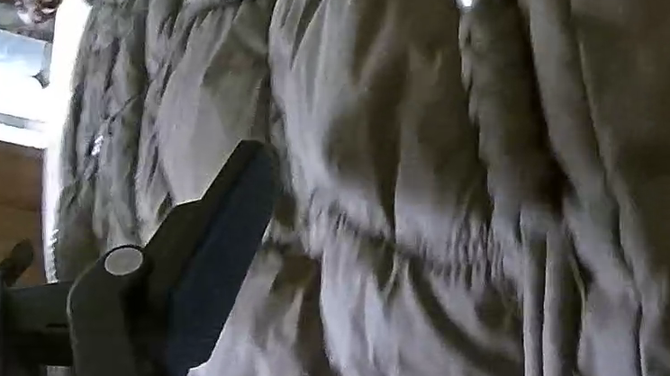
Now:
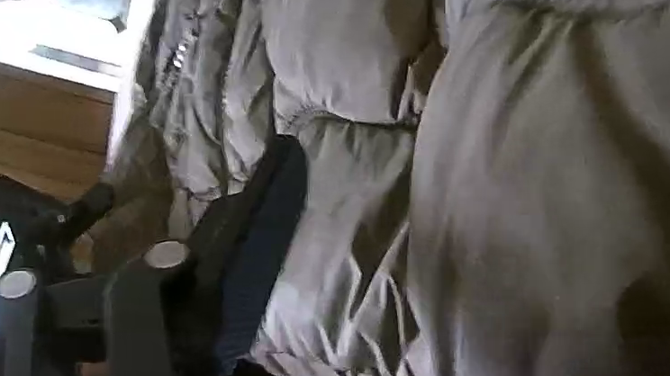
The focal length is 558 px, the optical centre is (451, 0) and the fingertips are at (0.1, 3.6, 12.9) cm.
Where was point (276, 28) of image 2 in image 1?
[167, 154]
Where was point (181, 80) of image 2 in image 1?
[101, 172]
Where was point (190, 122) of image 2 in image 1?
[112, 215]
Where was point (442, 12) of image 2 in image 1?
[278, 166]
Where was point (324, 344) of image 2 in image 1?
out of view
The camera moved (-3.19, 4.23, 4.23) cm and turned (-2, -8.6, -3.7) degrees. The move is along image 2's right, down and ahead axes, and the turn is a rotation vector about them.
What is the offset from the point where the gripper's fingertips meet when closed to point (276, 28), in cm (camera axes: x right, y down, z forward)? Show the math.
In image 1: (167, 154)
Lens distortion: too large to triangulate
Depth ≈ 17.9 cm
Right of the camera ≈ -5.9 cm
Down from the camera ≈ 0.9 cm
From the fingertips = (right, down, depth) - fingertips = (-5.9, 0.9, 17.9) - (0.1, 3.6, 12.9) = (-6.0, -2.7, 5.0) cm
If I closed now, would that point be between the fingertips? no
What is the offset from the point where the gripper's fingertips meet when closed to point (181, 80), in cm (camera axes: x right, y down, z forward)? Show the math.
In image 1: (101, 172)
Lens distortion: too large to triangulate
Depth ≈ 28.6 cm
Right of the camera ≈ -15.3 cm
Down from the camera ≈ 4.5 cm
From the fingertips = (right, down, depth) - fingertips = (-15.3, 4.5, 28.6) - (0.1, 3.6, 12.9) = (-15.4, 0.9, 15.7) cm
If I closed now, would that point be between the fingertips? no
